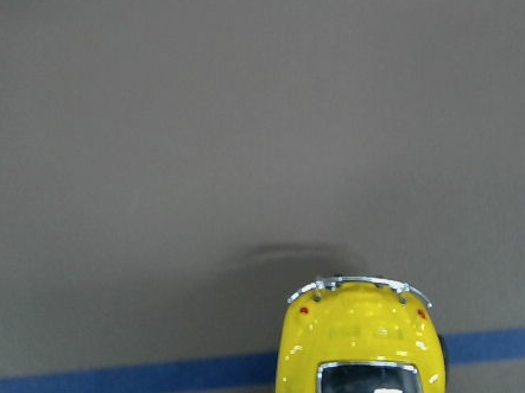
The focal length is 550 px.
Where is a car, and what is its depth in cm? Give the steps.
Pixel: (360, 385)
Edge pixels: (278, 363), (446, 363)
Size in the image = 446 - 278 = 168 px
Actual size ≈ 4.0 cm
Depth = focal length · actual size / size in the image = 550 · 4.0 / 168 = 13.1 cm
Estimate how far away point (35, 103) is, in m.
0.18
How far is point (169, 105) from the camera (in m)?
0.18
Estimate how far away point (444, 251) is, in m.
0.18
